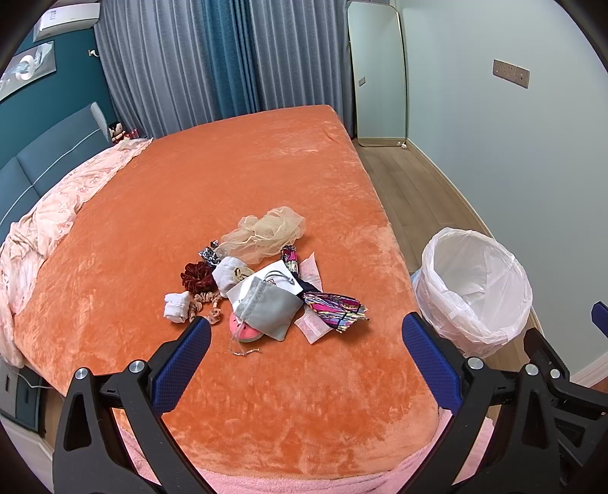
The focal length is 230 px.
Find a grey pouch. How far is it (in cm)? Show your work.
Position in the image: (269, 307)
Edges: (245, 296), (291, 320)
Span in the image = √((291 − 245)² + (320 − 296)²) = 52 px
Real span ≈ 8.1 cm
Distance = focal length × real span / span in the image = 230 × 8.1 / 52 = 35.8 cm
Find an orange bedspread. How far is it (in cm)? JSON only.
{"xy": [342, 405], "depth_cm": 26.0}
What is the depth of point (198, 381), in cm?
29.5
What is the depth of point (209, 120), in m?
1.823
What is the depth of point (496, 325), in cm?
37.1
